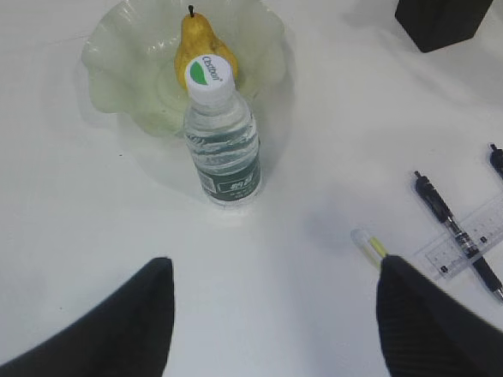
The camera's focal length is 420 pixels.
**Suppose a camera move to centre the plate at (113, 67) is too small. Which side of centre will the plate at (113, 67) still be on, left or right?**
Left.

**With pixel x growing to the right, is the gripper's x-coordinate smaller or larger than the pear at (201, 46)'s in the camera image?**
Larger.

